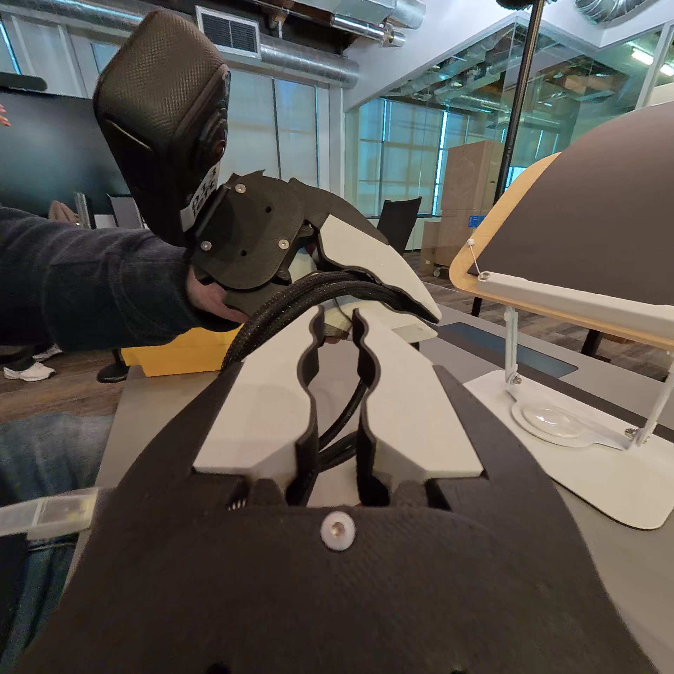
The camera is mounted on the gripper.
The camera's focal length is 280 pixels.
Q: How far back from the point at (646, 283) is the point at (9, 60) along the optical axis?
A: 2.9 m
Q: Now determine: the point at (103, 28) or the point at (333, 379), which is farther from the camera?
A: the point at (103, 28)
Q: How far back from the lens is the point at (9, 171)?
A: 2.5 m
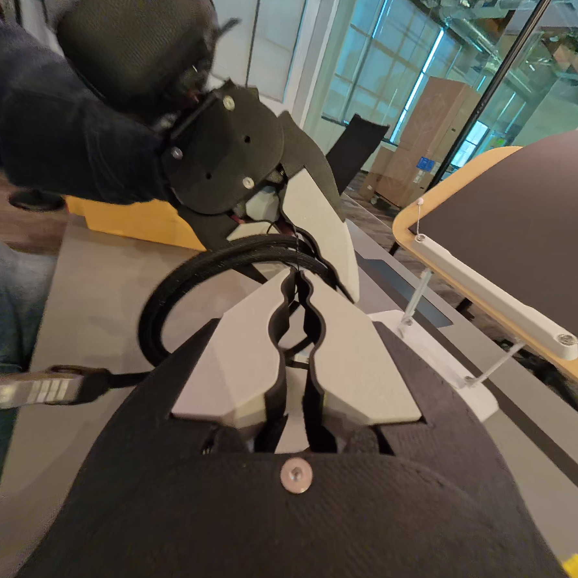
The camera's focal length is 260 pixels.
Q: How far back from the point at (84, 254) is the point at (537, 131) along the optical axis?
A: 3.5 m
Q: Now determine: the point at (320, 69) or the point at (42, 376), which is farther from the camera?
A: the point at (320, 69)
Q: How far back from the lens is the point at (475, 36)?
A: 4.3 m
